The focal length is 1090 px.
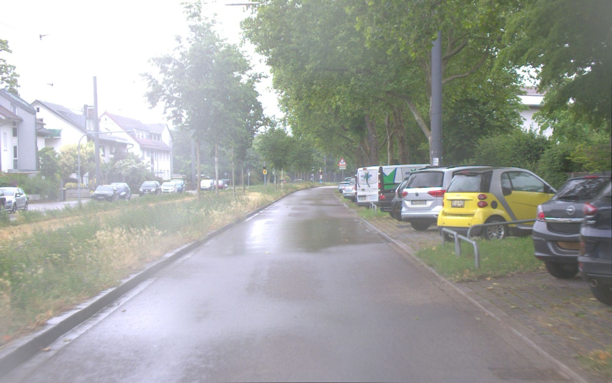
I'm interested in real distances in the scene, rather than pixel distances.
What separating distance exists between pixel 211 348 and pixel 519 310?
3843 mm

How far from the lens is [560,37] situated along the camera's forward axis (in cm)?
2855

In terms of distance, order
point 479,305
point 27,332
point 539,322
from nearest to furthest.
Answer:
point 27,332
point 539,322
point 479,305

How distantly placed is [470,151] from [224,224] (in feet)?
131

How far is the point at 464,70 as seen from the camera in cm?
5622

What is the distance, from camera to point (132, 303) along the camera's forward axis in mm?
12695

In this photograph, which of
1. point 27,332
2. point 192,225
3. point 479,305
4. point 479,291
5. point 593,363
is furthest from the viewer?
point 192,225

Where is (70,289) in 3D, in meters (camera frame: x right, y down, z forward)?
(-2.69, 1.16, 12.57)

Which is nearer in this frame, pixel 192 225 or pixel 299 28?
pixel 192 225

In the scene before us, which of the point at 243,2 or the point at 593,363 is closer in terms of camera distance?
the point at 593,363

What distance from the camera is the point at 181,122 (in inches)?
1325

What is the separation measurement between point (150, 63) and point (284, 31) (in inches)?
560

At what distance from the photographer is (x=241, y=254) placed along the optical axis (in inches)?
799

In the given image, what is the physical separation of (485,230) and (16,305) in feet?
41.8

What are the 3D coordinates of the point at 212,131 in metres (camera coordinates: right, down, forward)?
(-2.82, -1.73, 33.70)

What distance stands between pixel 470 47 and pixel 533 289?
105 ft

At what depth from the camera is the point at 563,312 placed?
11.4 meters

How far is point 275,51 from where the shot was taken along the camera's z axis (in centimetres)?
5001

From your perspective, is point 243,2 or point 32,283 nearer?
point 32,283

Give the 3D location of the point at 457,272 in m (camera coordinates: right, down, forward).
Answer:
(2.17, 1.19, 15.41)

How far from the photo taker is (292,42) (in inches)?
1886

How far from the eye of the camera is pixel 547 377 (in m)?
8.24

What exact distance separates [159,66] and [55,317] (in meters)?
24.4
